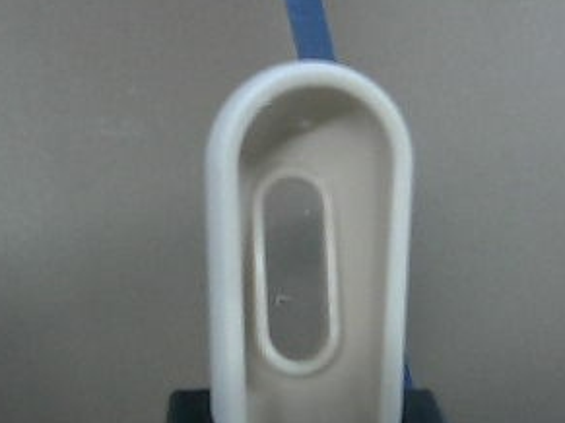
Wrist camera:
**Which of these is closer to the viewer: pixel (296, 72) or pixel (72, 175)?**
pixel (296, 72)

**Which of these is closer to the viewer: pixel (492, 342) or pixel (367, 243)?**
pixel (367, 243)

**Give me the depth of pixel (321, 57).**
approx. 9 inches

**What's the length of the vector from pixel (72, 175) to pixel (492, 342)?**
approx. 4 inches

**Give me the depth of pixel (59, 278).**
approx. 8 inches

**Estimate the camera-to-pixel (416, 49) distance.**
approx. 9 inches

